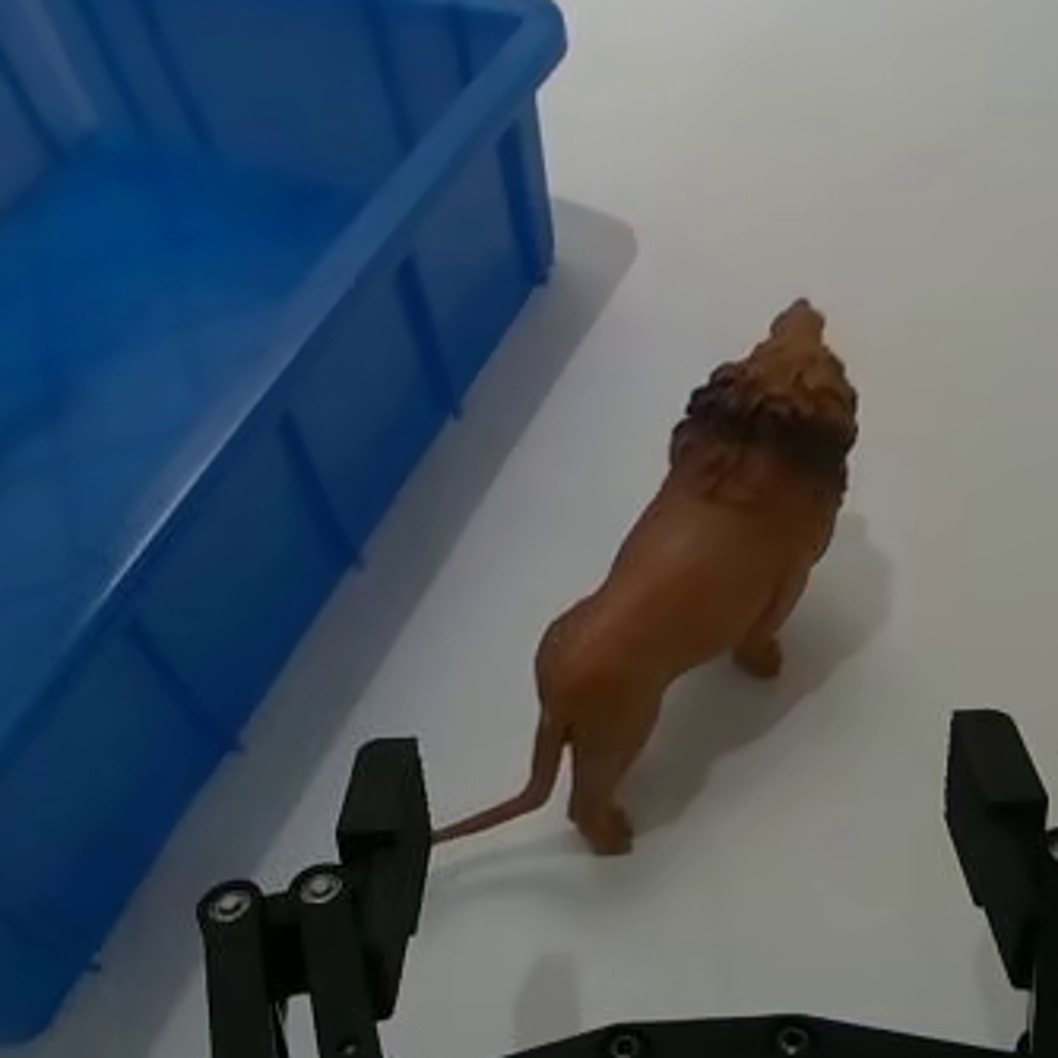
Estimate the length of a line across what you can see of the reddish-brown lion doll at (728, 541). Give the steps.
Actual size ≈ 9.5 cm
Opposite edges: (567, 805), (838, 362)
Size in pixels = √((838 - 567)² + (805 - 362)²) = 519 px
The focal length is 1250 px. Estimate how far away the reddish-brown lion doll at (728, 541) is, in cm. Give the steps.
Depth = focal length · actual size / size in pixels = 1250 · 9.5 / 519 = 22.9 cm
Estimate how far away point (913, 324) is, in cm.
32.3
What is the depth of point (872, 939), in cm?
23.0
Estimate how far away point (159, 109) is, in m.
0.362
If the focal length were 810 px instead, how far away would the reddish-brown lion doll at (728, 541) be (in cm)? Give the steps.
Depth = focal length · actual size / size in pixels = 810 · 9.5 / 519 = 14.8 cm
